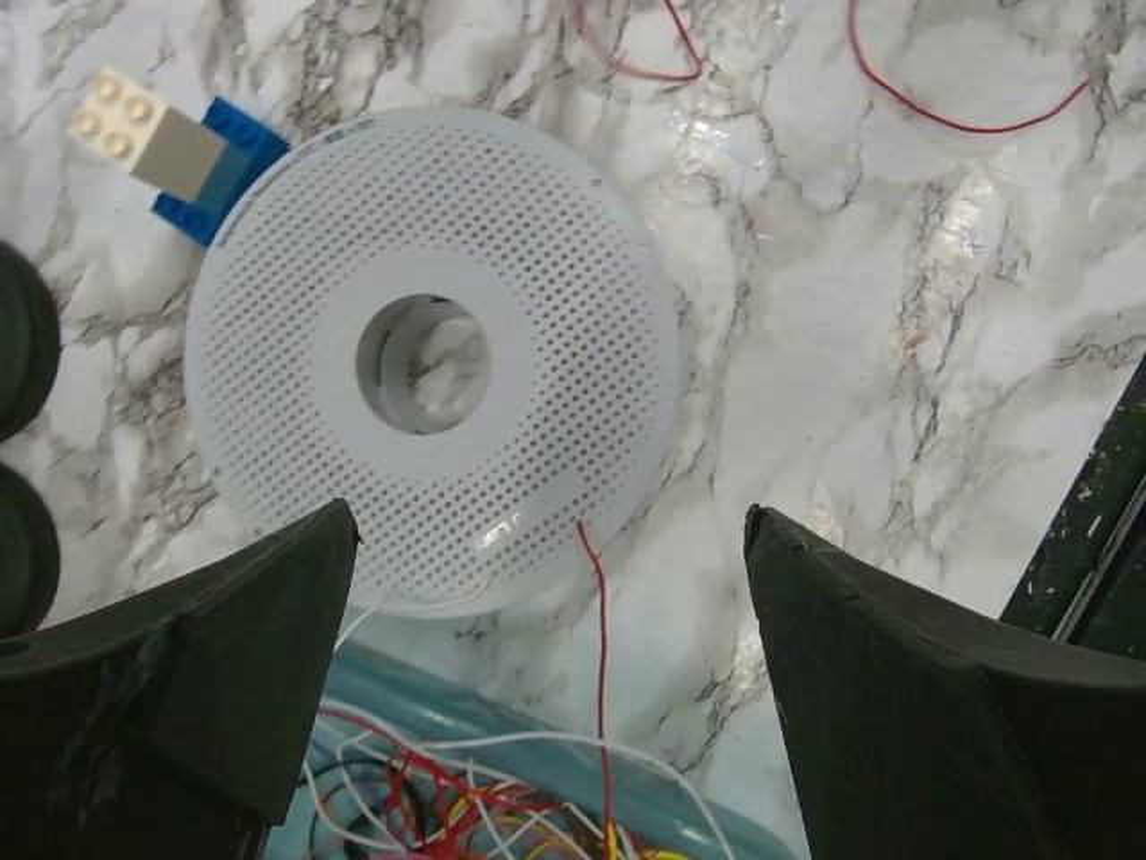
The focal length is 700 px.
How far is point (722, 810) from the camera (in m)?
0.332
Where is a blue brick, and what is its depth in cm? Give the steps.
Pixel: (256, 147)
Edges: (181, 228), (253, 120)
Apparent span = √((253 − 181)² + (228 − 120)²) = 130 px
Real span ≈ 6.1 cm
Depth = focal length × real span ÷ apparent span = 700 × 6.1 ÷ 130 = 32.8 cm
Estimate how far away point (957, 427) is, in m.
0.316
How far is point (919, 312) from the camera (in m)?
0.316
